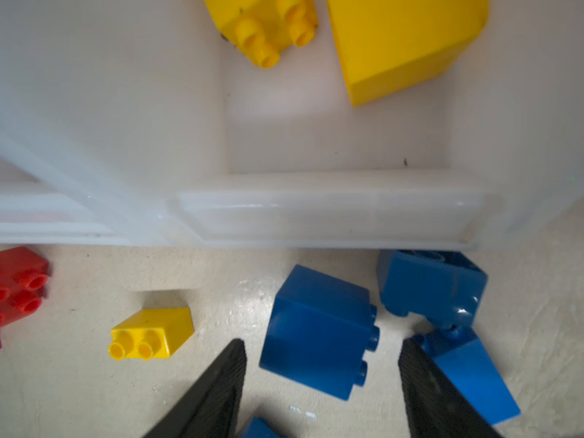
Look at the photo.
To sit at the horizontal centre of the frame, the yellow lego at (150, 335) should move right.
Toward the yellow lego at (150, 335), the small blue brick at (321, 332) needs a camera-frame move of 8.5 cm to the left, 1.4 cm down and 2.8 cm forward.
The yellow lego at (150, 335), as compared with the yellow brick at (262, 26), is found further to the left in the image.
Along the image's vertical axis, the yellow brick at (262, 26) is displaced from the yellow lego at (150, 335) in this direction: up.
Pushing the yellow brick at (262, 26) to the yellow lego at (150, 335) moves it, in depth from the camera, farther
